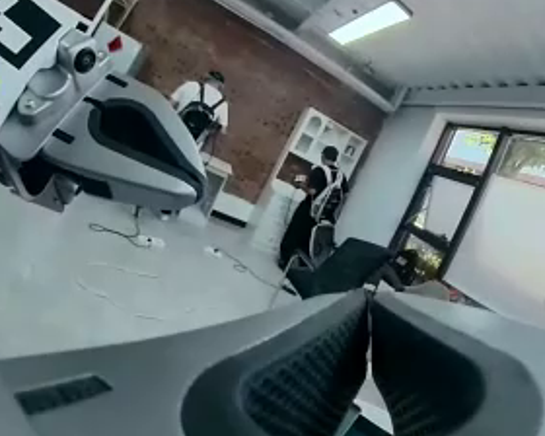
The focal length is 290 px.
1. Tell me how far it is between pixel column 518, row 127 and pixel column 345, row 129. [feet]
11.8ft
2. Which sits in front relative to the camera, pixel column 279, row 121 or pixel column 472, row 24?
pixel column 472, row 24
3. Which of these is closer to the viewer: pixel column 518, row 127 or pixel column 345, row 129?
pixel column 518, row 127
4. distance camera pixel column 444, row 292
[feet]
12.2ft
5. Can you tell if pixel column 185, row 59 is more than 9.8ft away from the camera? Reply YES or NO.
YES
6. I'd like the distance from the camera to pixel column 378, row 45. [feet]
14.6ft
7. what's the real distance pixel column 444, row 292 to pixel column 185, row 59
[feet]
20.4ft
